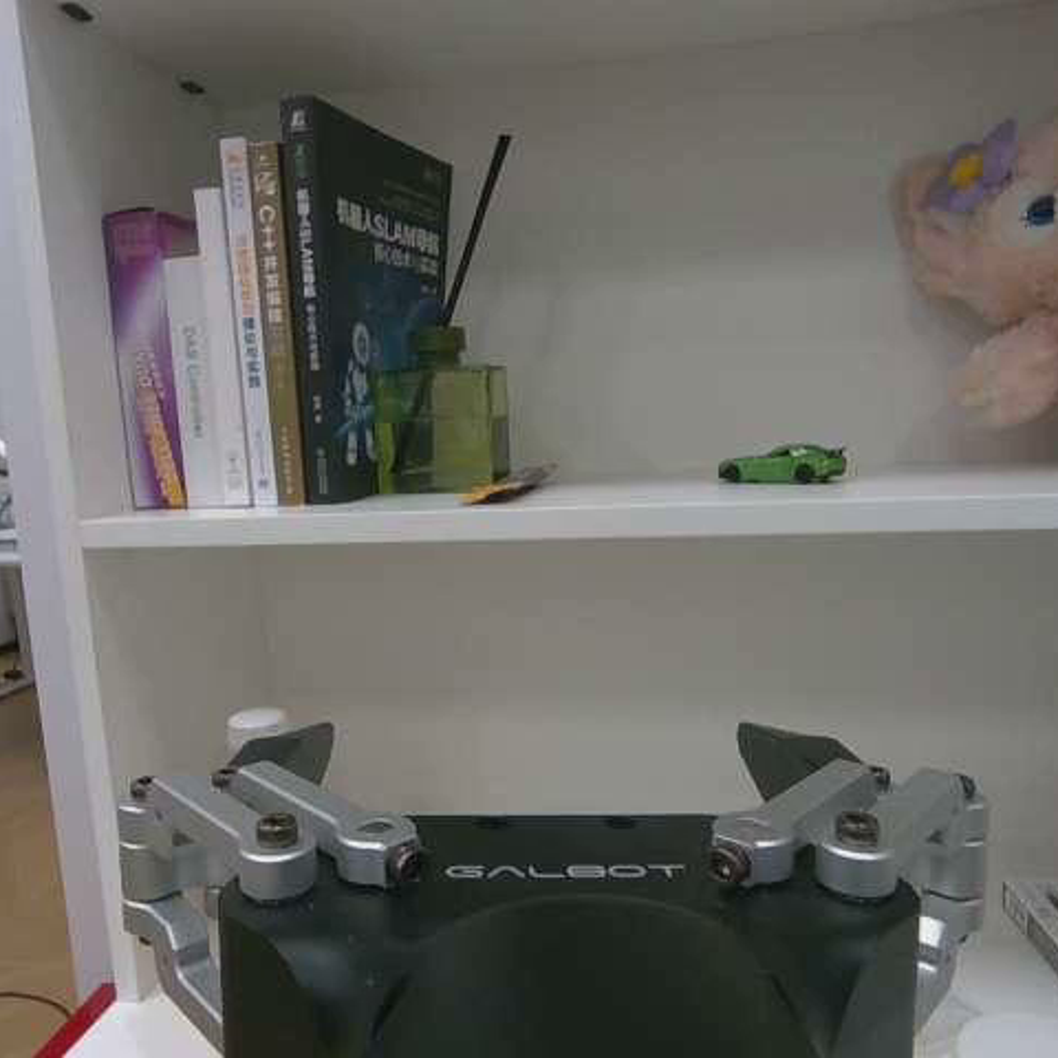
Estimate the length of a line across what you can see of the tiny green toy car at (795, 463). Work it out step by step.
True size: about 8.2 cm
Endpoints: (719, 463), (849, 463)
Size in pixels = 849 - 719 = 130 px
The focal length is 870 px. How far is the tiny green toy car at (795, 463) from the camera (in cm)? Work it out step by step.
Distance from the camera = focal length * true size / size in pixels = 870 * 8.2 / 130 = 54.9 cm
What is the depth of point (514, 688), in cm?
77.5
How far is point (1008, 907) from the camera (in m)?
0.66
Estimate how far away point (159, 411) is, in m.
0.60
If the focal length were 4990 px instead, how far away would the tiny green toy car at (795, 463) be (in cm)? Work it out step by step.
Distance from the camera = focal length * true size / size in pixels = 4990 * 8.2 / 130 = 314.8 cm
